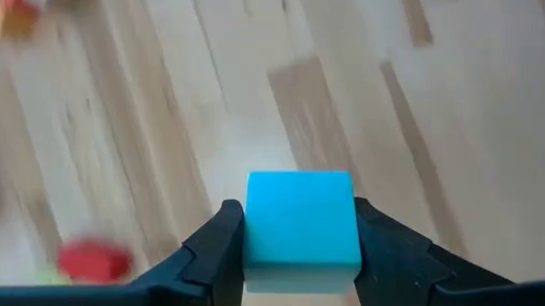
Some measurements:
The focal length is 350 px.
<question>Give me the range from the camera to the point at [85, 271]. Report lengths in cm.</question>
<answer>32.0 cm</answer>
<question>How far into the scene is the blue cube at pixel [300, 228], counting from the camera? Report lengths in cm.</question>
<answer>9.1 cm</answer>
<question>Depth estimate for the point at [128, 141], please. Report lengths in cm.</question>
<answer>33.8 cm</answer>
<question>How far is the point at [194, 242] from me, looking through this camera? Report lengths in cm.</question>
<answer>7.5 cm</answer>
